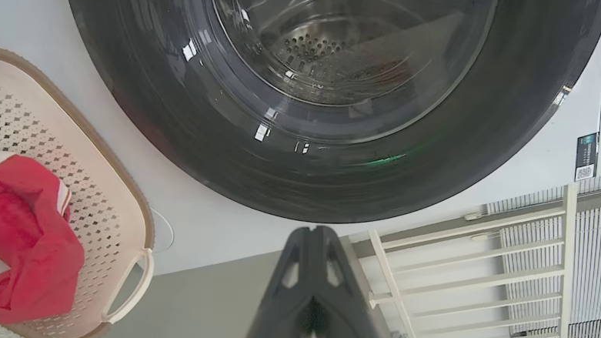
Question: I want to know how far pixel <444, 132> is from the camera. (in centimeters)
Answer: 41.3 cm.

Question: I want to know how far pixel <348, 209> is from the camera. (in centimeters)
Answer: 46.4 cm.

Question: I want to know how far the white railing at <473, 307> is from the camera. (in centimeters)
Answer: 198.6 cm.

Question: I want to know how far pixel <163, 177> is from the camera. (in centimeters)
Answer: 52.0 cm.

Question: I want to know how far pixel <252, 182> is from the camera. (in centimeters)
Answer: 45.9 cm.

